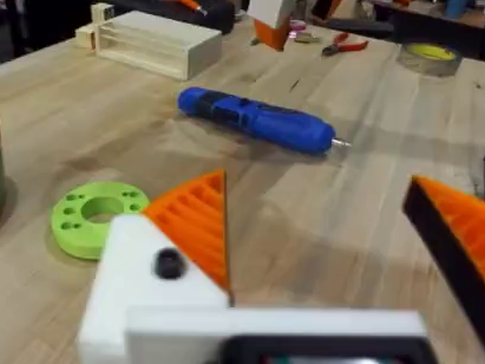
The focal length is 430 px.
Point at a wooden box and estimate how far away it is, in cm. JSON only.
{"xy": [164, 45], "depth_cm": 67.7}
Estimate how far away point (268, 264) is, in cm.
37.3
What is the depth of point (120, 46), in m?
0.734
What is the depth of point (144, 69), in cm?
70.3
